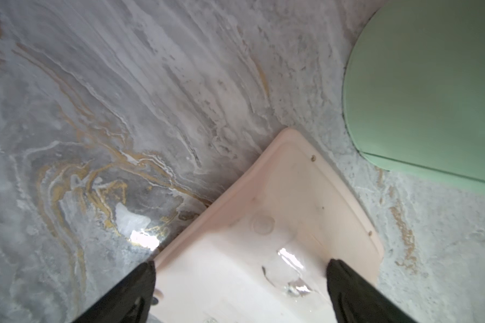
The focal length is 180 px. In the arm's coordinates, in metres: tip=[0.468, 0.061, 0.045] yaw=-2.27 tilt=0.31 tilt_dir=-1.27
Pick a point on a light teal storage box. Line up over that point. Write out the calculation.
Light teal storage box: pixel (425, 86)
Going straight down, the gripper lands at: (240, 266)
Offset right in the picture ≈ 0.067 m
Offset up in the picture ≈ 0.082 m
Picture right, in the arm's axes = (cos(yaw), sin(yaw)) = (cos(-2.27), sin(-2.27)) = (-0.644, -0.765)
Picture up, in the arm's axes = (-sin(yaw), cos(yaw)) = (0.765, -0.644)
Move = offset right · picture right + offset up · picture up = 0.067 · (-0.644, -0.765) + 0.082 · (0.765, -0.644) = (0.020, -0.104) m
New position = tip + move = (0.468, 0.061) + (0.020, -0.104) = (0.488, -0.043) m
Length of the move = √(0.020² + (-0.104)²) = 0.106 m
Lined up before the move (within 0.02 m)? 0.106 ≥ 0.02, so no
